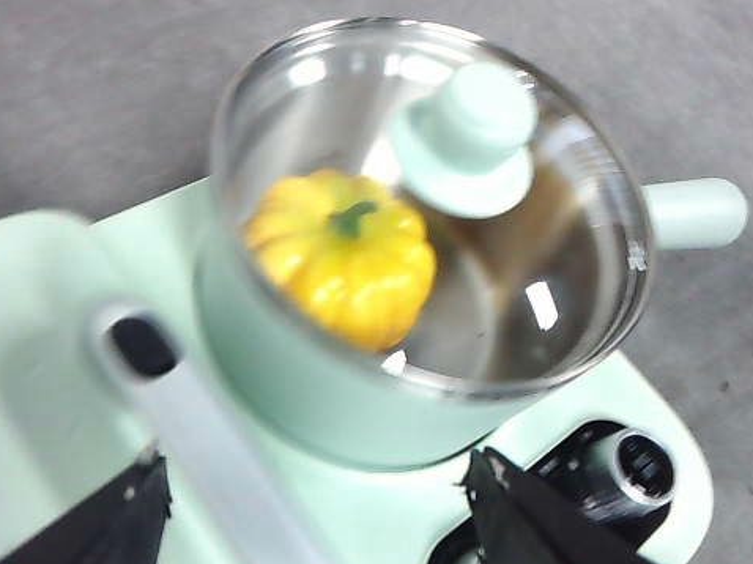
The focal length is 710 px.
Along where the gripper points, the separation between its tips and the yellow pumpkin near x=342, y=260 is 143 mm.
